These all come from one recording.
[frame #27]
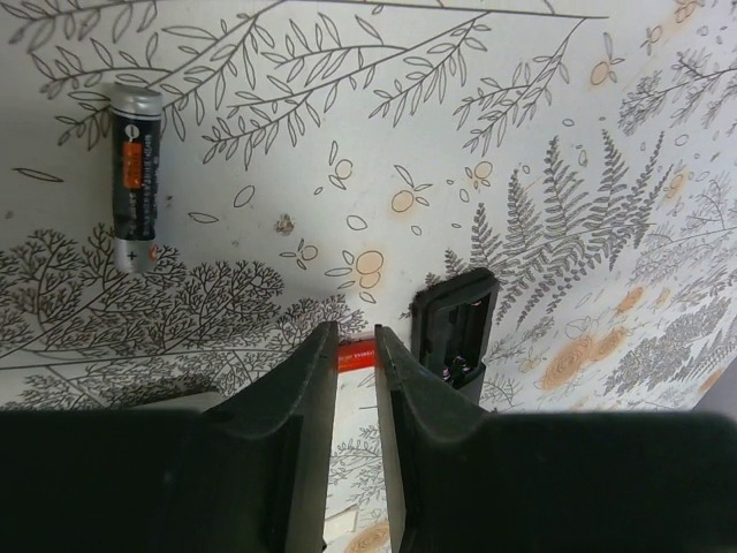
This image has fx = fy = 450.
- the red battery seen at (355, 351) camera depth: 17.2 centimeters
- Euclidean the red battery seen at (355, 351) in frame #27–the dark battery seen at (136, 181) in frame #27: 10.0 centimeters
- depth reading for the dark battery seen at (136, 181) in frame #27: 9.8 centimeters
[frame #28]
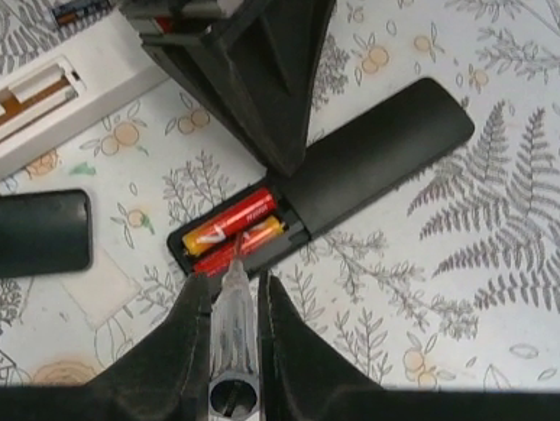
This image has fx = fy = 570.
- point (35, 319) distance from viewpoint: 24.8 centimeters
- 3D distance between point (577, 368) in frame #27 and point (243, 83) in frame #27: 28.4 centimeters
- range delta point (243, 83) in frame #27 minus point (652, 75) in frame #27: -6.9 centimeters
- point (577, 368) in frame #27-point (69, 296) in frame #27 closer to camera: point (69, 296) in frame #27
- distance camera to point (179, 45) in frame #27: 9.7 centimeters
